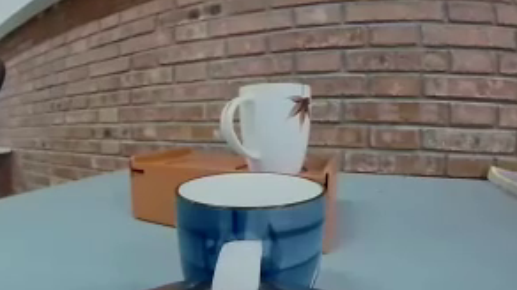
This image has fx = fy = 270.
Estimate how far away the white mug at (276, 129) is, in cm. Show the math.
Physical size ≈ 8.7 cm
Opposite edges: (220, 129), (308, 129)
Apparent size = 308 − 220 = 88 px
Depth = focal length × physical size / apparent size = 270 × 8.7 / 88 = 26.7 cm
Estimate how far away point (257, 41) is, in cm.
65.6
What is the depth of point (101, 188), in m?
0.495
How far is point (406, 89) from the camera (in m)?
0.523
